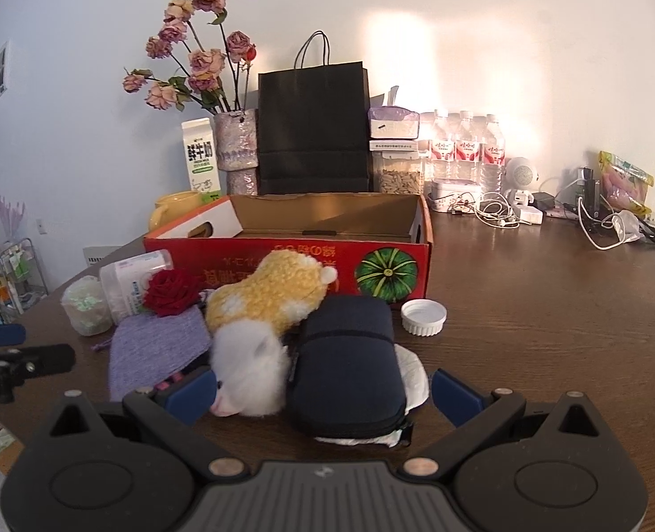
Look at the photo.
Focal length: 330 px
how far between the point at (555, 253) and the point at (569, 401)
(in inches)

19 inches.

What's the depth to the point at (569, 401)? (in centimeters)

7 centimeters.

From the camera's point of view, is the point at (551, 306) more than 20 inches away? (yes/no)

No.

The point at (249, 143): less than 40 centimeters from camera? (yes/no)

No.

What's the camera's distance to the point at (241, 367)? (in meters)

0.19 meters.

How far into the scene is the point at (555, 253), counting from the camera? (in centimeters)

45 centimeters.

